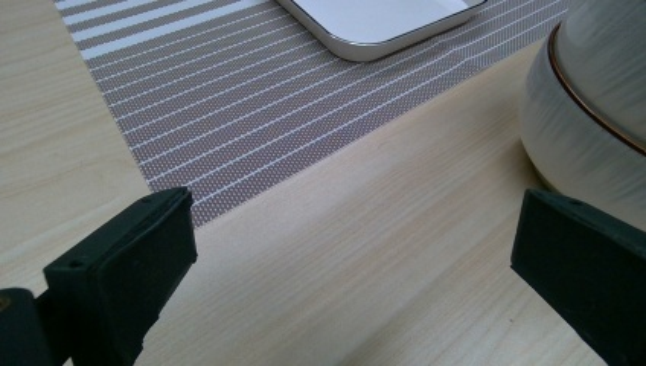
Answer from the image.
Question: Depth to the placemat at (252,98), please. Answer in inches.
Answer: The placemat at (252,98) sits about 8.1 inches away.

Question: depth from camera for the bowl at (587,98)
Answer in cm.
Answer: The camera is 12.5 centimeters from the bowl at (587,98).

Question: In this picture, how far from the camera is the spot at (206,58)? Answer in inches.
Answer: Approximately 8.8 inches.

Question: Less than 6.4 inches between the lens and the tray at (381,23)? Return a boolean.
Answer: false

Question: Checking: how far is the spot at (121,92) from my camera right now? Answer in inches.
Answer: Looks like 8.0 inches.

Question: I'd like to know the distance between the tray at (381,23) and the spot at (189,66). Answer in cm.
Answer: About 14.6 centimeters apart.

